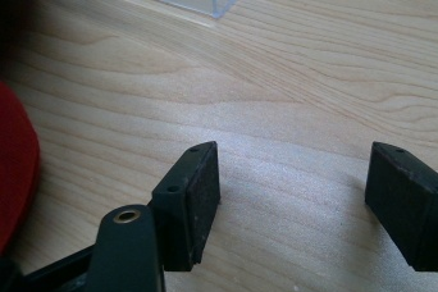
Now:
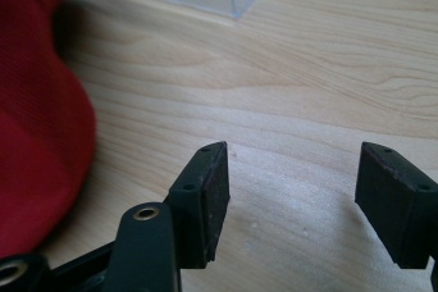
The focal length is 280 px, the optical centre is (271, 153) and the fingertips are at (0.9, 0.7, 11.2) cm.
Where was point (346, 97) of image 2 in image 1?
[343, 118]
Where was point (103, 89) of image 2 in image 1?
[55, 100]
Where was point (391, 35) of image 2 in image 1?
[391, 44]
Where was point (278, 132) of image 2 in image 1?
[265, 159]
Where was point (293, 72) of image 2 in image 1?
[283, 85]
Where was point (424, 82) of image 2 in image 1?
[429, 102]
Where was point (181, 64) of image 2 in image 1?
[151, 72]
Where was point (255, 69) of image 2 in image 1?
[238, 81]
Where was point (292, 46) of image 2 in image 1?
[281, 54]
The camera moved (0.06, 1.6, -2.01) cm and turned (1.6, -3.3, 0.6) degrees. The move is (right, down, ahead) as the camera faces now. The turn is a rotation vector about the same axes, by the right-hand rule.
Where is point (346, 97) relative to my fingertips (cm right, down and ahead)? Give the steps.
Same point in image 1: (343, 118)
Lens distortion: small
With the camera's turn undone = (343, 118) rotated by (-1.6, 3.3, -0.6) degrees = (360, 125)
Parallax in y = 125 - 97 = 28 px
Pixels from centre = 125 - 153 = -28 px
Depth = (focal length * move down - pixels from centre * move ahead) / parallax = (280 * 1.6 - (-28) * (-2.01)) / 28 = (448 - 56.28) / 28 = 391.72 / 28 = 14.0 cm
Right of the camera = (x - centre x) * depth / focal length = (346 - 271) * 14.0 / 280 = 3.8 cm
Down from the camera = (y - centre y) * depth / focal length = (97 - 153) * 14.0 / 280 = -2.8 cm
Offset = (right, down, depth) - fingertips = (3.8, -2.8, 14.0) - (0.9, 0.7, 11.2) = (2.9, -3.5, 2.8) cm
Would the fingertips close on that exact spot? no
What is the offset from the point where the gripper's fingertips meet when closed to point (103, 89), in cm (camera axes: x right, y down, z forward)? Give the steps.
Same point in image 1: (55, 100)
Lens distortion: small
With the camera's turn undone = (55, 100) rotated by (-1.6, 3.3, -0.6) degrees = (80, 112)
Parallax in x = 80 - 103 = -23 px
Pixels from centre = 80 - 271 = -191 px
Depth = (focal length * move right - pixels from centre * move ahead) / parallax = (280 * 0.06 - (-191) * (-2.01)) / (-23) = (16.8 - 383.91) / (-23) = -367.11 / (-23) = 16.0 cm
Right of the camera = (x - centre x) * depth / focal length = (103 - 271) * 16.0 / 280 = -9.6 cm
Down from the camera = (y - centre y) * depth / focal length = (89 - 153) * 16.0 / 280 = -3.7 cm
Offset = (right, down, depth) - fingertips = (-9.6, -3.7, 16.0) - (0.9, 0.7, 11.2) = (-10.5, -4.4, 4.8) cm
Would the fingertips close on that exact spot? no
